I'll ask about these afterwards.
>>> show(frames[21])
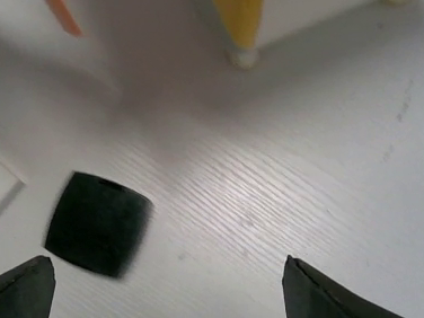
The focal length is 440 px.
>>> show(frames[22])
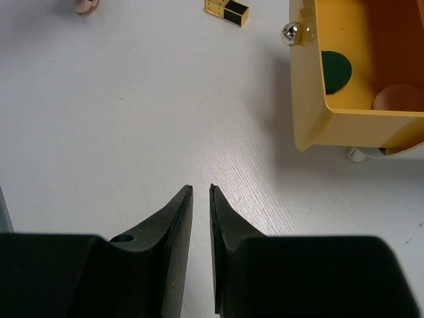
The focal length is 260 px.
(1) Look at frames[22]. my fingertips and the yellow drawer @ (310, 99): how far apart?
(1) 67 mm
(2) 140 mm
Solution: 2
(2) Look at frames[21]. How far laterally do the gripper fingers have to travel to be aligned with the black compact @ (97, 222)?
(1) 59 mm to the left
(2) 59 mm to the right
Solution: 1
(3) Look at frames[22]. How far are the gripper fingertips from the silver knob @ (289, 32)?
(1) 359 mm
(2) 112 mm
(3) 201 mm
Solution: 3
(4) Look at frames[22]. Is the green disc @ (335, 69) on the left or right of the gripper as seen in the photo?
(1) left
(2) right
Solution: 2
